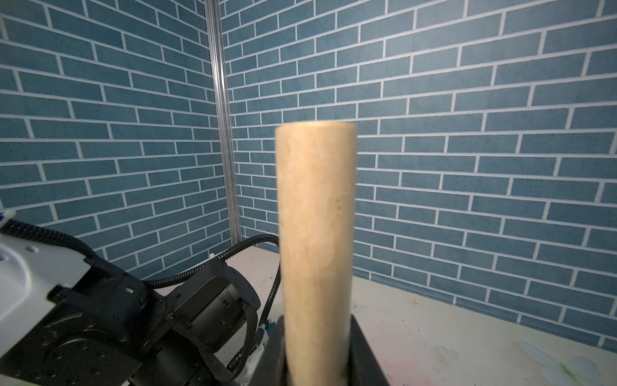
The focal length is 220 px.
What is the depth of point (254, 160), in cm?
80.4
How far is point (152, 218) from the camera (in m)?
0.649
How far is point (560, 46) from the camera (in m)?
0.386
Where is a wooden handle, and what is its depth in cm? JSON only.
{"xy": [316, 146], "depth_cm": 5.3}
